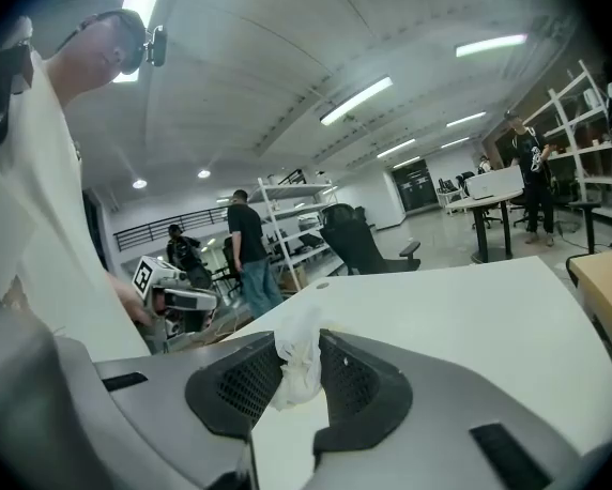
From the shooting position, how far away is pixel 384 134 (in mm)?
3676

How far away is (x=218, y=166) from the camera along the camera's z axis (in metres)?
2.87

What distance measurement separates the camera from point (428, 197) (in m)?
5.05

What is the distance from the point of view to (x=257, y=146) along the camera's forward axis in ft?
9.12

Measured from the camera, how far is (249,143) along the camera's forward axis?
8.599 ft

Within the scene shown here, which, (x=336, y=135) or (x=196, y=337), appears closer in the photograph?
(x=196, y=337)

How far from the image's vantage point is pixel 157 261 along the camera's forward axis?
267 millimetres

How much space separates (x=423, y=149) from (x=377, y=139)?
2324mm

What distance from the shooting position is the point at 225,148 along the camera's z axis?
2.44 m

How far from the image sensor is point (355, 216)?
40.58 inches

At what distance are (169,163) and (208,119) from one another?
108.4cm

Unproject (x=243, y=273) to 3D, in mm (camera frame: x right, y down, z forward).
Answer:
(-613, 276, 1505)

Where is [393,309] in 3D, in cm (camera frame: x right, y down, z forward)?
(20.0, 14.5, 32.9)

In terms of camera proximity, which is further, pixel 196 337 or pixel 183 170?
pixel 183 170

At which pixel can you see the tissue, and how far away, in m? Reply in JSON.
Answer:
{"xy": [300, 357], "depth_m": 0.084}

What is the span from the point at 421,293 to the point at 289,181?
14.584 feet

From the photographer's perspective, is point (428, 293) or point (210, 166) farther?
point (210, 166)

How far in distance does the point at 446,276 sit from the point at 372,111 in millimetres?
3750
